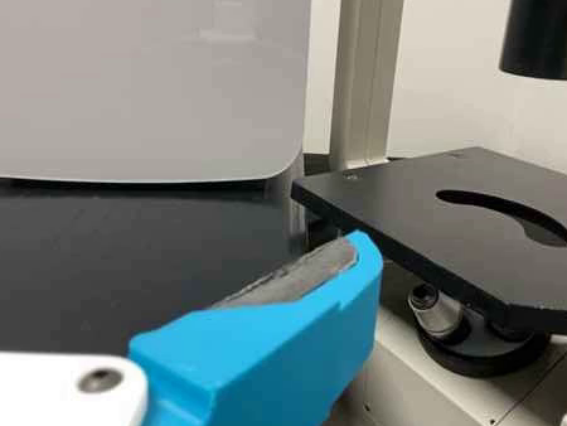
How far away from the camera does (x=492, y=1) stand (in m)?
0.80

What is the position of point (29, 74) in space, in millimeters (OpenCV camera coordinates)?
(-205, -112, 464)

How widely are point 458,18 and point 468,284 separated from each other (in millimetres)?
654

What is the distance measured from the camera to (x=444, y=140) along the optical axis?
89.5 cm

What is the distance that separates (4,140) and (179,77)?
6.40 inches

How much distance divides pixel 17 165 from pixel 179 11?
0.20 metres

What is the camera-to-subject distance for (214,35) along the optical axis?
44.4 centimetres

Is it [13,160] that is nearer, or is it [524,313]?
[524,313]

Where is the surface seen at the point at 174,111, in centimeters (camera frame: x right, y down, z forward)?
(-9.1, -8.5, 47.4)

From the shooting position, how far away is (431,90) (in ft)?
2.87

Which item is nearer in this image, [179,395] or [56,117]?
[179,395]

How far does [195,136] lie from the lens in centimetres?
48.3

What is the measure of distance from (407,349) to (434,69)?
586 mm

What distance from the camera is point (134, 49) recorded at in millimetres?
452

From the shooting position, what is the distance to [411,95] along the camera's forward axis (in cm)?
89.0

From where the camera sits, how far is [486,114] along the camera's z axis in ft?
2.79

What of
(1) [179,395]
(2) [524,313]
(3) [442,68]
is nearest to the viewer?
(1) [179,395]

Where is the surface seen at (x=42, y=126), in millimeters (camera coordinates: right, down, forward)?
(-203, -73, 485)

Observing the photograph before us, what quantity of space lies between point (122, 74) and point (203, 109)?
0.07 m

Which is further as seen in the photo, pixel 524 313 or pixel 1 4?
pixel 1 4

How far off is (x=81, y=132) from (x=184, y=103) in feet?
0.30

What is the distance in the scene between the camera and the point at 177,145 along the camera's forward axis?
48.8 centimetres

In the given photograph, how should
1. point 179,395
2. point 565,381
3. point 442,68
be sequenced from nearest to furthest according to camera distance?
point 179,395, point 565,381, point 442,68
